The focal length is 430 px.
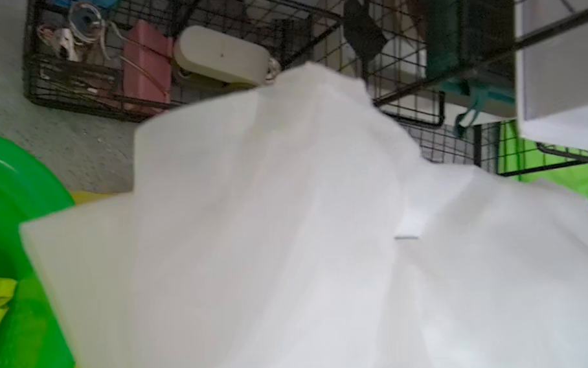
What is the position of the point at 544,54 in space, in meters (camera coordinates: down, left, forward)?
(-0.052, -0.103, 0.235)

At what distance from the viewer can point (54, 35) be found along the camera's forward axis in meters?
0.236

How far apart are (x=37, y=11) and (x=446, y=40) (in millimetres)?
239

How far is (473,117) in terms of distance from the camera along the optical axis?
0.347 meters

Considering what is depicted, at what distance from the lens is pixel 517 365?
19.0cm

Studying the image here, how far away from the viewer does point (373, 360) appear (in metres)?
0.147

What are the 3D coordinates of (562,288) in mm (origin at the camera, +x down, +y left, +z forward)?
(41, -104, 213)

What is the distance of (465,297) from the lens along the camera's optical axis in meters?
0.181

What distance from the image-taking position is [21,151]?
0.165 m

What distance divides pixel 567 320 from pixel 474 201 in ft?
0.200

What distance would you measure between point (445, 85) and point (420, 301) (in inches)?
6.89

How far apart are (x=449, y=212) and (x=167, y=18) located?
0.215 m

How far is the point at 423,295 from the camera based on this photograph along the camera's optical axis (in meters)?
0.168

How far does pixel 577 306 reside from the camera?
21.7 centimetres

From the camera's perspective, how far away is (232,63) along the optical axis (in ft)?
0.921

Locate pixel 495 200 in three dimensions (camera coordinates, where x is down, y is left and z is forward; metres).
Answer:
(0.008, -0.076, 0.205)
